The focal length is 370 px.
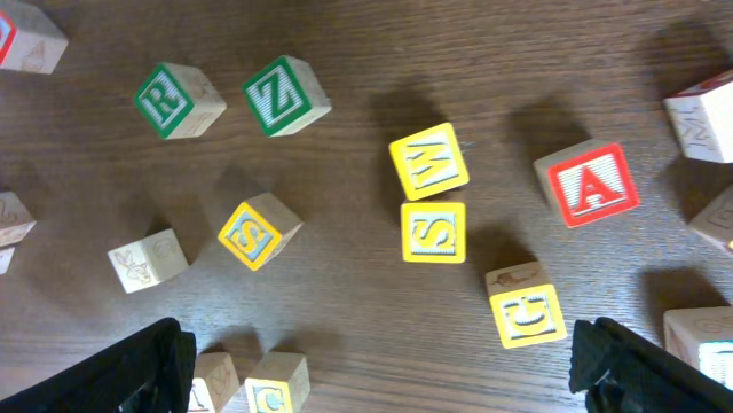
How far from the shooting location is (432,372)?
0.771 ft

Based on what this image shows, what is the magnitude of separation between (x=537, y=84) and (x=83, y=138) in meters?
0.294

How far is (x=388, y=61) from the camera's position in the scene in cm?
19.9

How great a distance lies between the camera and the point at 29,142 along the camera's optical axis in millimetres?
272

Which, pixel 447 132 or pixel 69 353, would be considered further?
pixel 69 353

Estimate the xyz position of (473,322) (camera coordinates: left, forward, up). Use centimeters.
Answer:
(-6.6, 22.1, -7.0)

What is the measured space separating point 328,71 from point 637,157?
165 millimetres

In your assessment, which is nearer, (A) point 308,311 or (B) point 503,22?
(B) point 503,22

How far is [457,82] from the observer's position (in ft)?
0.633

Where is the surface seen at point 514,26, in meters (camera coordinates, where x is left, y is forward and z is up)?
(-0.075, 0.181, 0.088)

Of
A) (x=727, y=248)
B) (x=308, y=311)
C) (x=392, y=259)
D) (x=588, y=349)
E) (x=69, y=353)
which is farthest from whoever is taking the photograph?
(x=69, y=353)

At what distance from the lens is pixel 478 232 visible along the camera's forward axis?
208 millimetres

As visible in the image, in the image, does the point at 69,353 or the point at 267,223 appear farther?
the point at 69,353

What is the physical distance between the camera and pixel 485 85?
19.1cm

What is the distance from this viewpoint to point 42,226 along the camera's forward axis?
0.288m

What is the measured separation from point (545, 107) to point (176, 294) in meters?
0.269

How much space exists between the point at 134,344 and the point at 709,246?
0.243m

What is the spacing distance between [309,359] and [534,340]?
147 mm

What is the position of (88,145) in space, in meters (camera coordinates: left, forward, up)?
(0.193, 0.259, 0.043)

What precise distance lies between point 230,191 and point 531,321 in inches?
7.48

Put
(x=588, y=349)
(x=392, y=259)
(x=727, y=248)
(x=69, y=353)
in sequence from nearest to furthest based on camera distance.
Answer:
(x=588, y=349), (x=727, y=248), (x=392, y=259), (x=69, y=353)

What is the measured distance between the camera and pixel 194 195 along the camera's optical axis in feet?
0.812

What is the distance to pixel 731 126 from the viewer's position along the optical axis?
145 millimetres
